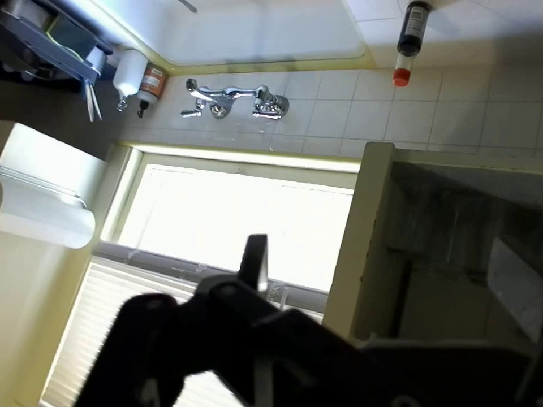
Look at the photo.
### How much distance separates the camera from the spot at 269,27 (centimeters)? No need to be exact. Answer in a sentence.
Along the camera's viewing axis, the spot at 269,27 is 109 cm out.

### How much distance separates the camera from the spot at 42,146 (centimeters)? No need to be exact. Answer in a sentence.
Along the camera's viewing axis, the spot at 42,146 is 132 cm out.

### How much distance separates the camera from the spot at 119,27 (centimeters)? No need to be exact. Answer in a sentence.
Along the camera's viewing axis, the spot at 119,27 is 127 cm out.

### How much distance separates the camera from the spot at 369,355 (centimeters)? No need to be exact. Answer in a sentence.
Along the camera's viewing axis, the spot at 369,355 is 9 cm out.

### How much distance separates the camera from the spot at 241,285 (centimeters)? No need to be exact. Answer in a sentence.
Along the camera's viewing axis, the spot at 241,285 is 12 cm out.

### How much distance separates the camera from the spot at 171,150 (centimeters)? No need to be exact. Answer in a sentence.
Along the camera's viewing axis, the spot at 171,150 is 138 cm out.

